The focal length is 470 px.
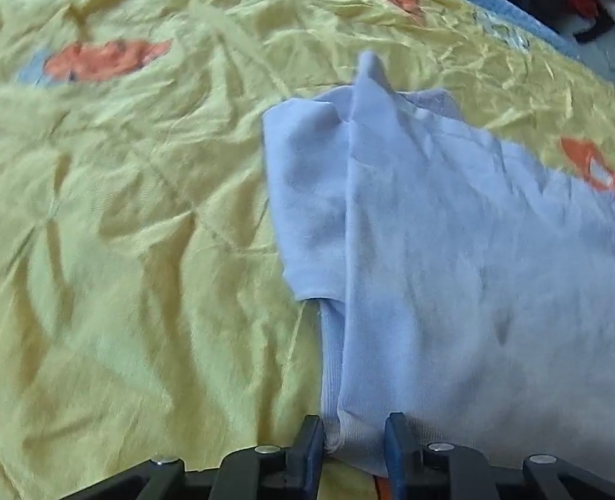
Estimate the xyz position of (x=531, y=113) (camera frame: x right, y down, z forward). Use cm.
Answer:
(20.6, -13.5, 39.3)

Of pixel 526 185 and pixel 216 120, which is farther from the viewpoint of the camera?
pixel 526 185

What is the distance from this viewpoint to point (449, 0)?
559 mm

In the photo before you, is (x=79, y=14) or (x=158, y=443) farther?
(x=79, y=14)

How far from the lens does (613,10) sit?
4.226ft

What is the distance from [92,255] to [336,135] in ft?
0.447

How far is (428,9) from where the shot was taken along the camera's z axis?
0.511 metres

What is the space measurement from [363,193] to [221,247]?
75mm

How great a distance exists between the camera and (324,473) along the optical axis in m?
0.145

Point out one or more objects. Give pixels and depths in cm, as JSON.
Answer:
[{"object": "yellow quilt", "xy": [79, 213], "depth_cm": 17.9}, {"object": "light purple garment", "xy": [485, 275], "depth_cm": 22.3}]

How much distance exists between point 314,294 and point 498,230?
0.426 feet

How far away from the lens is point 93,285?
162mm

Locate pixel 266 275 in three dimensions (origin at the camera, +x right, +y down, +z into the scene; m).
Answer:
(-0.017, 0.010, 0.190)

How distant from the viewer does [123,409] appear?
0.139 m

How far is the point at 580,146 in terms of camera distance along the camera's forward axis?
0.399 metres

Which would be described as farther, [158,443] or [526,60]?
[526,60]

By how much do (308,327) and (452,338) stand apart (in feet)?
0.194

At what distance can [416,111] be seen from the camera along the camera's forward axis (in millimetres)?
295
